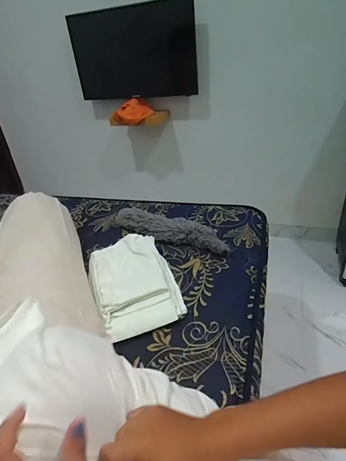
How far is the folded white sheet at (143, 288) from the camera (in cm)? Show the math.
Edge pixels: (122, 238), (156, 329)
Actual span ≈ 24.8 cm
Apparent span = √((156 − 122)² + (329 − 238)²) = 97 px
Focal length ≈ 300 px
Distance = focal length × actual span ÷ apparent span = 300 × 24.8 ÷ 97 = 76.7 cm
